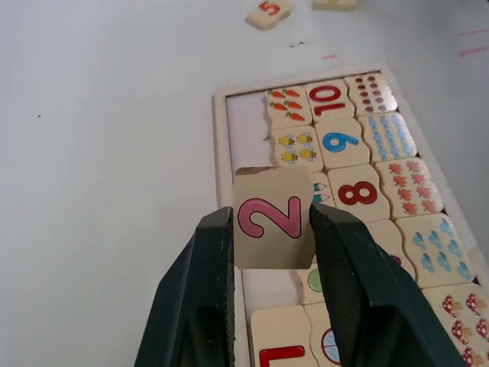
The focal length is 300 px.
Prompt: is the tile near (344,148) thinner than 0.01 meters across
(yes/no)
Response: No

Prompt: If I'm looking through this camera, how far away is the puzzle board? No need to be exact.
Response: Roughly 0.19 meters

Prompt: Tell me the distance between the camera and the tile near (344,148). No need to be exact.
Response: Roughly 0.19 meters

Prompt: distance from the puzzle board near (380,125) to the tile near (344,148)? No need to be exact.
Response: Roughly 0.03 meters

